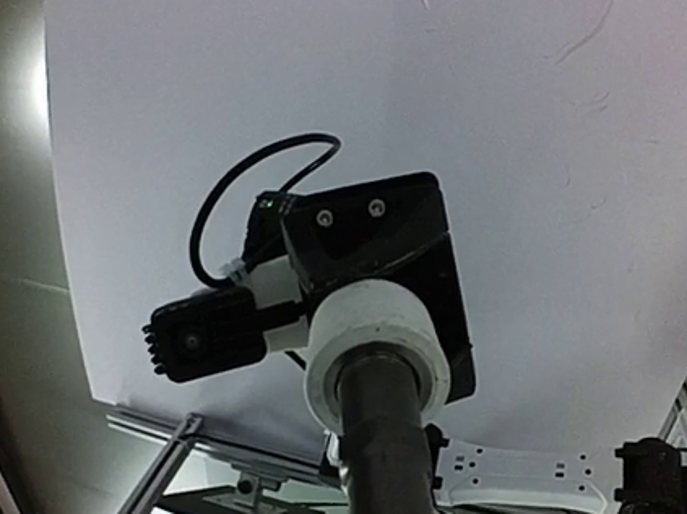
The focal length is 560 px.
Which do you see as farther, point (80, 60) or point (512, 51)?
point (80, 60)

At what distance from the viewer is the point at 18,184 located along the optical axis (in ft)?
3.991

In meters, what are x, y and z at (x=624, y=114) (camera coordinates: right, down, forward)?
(0.294, -0.157, 0.530)

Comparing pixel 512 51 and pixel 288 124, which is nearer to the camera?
pixel 512 51

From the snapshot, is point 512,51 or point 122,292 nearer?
point 512,51

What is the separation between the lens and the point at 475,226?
0.630m

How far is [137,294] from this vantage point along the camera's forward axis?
80.1 cm

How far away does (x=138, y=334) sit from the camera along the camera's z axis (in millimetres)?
833

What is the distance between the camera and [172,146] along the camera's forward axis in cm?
68.7

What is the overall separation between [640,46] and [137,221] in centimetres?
66.5

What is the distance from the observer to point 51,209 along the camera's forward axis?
48.00 inches

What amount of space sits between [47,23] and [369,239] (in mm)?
687

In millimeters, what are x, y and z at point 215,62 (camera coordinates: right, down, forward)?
(-154, -231, 628)

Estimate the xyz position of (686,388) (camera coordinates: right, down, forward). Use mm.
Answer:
(454, 171, 632)

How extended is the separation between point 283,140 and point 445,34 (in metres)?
0.221

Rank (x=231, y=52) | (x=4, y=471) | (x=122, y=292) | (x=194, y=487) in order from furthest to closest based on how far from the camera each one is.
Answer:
(x=4, y=471)
(x=194, y=487)
(x=122, y=292)
(x=231, y=52)

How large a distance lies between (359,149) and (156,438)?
23.70 inches

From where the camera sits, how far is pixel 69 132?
72.1 centimetres

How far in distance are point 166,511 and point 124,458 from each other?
92.6cm

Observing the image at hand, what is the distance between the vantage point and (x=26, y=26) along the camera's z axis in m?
1.045

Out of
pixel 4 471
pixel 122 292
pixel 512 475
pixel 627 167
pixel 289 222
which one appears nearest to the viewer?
pixel 289 222

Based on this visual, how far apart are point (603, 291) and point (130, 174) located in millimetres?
626

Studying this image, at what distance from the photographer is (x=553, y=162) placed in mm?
575
